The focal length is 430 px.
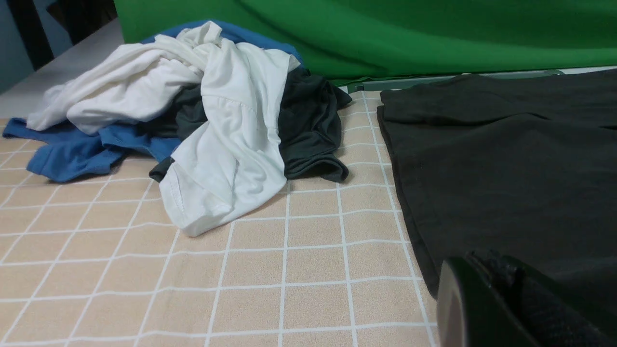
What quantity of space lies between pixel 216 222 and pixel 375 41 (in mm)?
346

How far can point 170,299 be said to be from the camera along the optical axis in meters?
0.313

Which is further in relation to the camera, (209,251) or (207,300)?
(209,251)

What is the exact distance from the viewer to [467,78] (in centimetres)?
56.4

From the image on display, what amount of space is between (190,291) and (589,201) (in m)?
0.321

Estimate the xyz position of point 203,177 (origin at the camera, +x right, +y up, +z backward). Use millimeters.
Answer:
(-101, 1, -414)

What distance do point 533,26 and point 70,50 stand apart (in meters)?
0.839

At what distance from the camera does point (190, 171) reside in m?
0.418

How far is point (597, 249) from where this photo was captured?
31.3cm

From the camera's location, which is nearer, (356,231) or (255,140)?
(356,231)

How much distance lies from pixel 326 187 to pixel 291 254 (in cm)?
9.2

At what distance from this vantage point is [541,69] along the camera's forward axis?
1.943 feet

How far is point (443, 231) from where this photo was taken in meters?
0.347

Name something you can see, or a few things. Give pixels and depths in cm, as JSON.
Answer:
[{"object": "shirt", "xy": [506, 159], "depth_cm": 41.7}]

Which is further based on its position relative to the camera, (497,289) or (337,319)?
(337,319)

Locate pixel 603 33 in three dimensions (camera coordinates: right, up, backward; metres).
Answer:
(0.383, 0.190, -0.569)

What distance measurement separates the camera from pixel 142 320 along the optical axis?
299mm

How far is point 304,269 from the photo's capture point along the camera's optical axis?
0.327 meters
